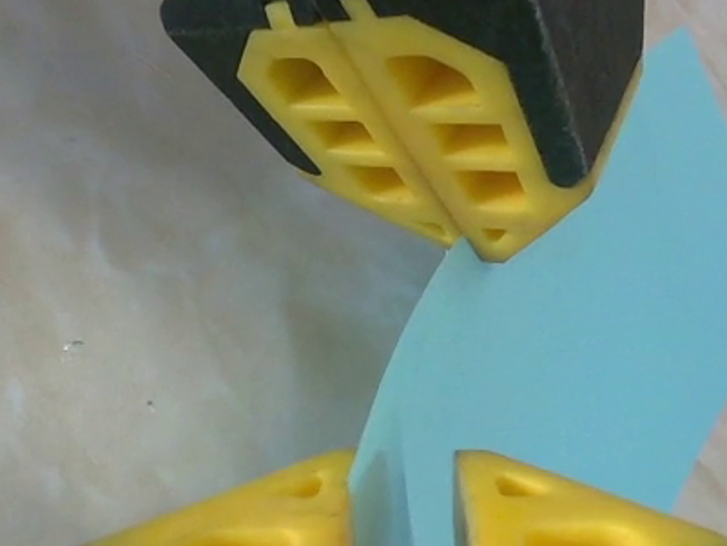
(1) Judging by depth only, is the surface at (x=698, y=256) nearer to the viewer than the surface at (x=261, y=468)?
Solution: No
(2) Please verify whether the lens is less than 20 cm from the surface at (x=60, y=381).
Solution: Yes
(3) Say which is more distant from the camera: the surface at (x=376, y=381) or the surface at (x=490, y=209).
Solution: The surface at (x=376, y=381)
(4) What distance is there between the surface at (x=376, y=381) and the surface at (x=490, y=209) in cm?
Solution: About 6.1 cm
